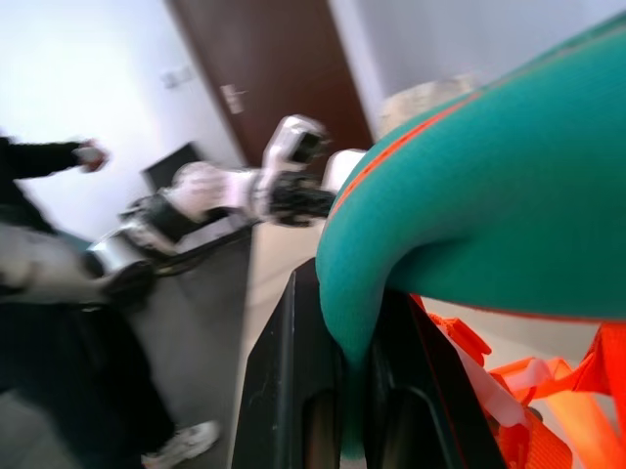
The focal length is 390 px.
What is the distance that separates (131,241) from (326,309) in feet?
1.391

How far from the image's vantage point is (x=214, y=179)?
445 mm

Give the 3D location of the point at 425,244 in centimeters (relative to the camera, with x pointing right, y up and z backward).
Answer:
(2.0, -0.2, -6.4)

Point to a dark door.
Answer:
[284, 67]

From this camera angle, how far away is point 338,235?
0.063 m

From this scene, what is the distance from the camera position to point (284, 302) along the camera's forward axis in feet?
0.244

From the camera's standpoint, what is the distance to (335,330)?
64mm

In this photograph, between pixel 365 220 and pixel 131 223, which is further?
pixel 131 223

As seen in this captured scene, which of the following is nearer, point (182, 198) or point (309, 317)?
point (309, 317)

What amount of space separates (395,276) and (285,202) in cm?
34.3

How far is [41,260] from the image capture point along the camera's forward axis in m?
0.391

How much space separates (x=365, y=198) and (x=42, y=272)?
1.422 feet

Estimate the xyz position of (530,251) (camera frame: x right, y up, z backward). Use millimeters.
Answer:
(35, -3, -60)

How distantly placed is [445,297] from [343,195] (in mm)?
25

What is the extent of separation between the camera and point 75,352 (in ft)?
2.896

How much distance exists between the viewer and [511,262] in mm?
61

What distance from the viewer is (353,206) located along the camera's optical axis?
0.062m

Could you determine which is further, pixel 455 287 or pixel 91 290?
pixel 91 290
